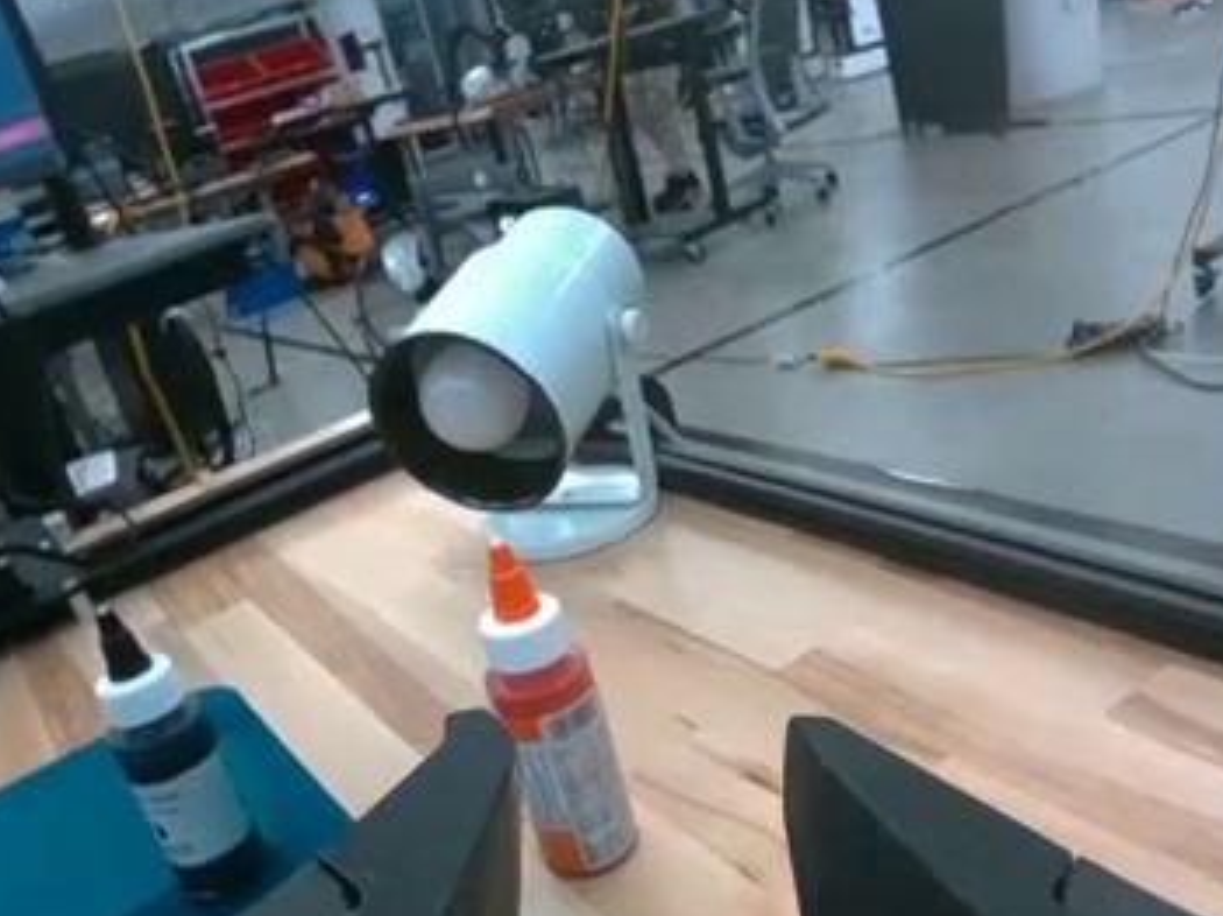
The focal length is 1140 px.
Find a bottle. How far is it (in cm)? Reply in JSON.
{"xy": [546, 697], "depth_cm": 36.0}
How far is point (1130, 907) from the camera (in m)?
0.07
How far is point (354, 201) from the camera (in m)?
4.27
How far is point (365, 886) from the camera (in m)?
0.07
